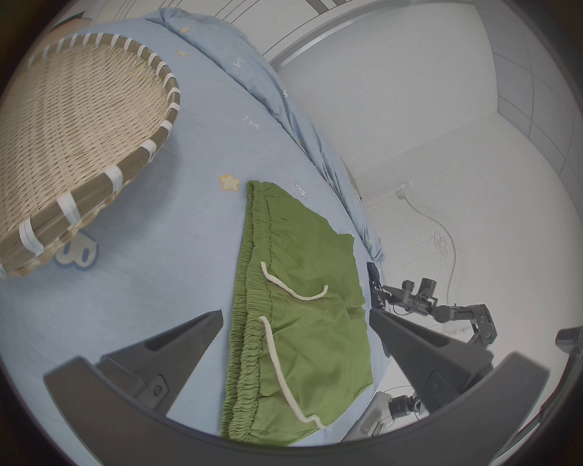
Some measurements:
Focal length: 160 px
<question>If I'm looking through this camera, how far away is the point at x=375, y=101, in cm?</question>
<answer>It's about 111.9 centimeters away.</answer>
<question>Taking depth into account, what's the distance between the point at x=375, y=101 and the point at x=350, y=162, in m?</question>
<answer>It's about 0.754 meters.</answer>
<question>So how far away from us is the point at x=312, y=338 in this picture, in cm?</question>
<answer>I'd estimate 23.3 centimeters.</answer>
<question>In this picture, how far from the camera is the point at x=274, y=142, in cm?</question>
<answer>It's about 40.6 centimeters away.</answer>
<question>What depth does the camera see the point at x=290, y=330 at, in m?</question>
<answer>The camera is 0.197 meters from the point at x=290, y=330.</answer>
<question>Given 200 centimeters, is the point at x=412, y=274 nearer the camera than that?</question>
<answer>Yes.</answer>
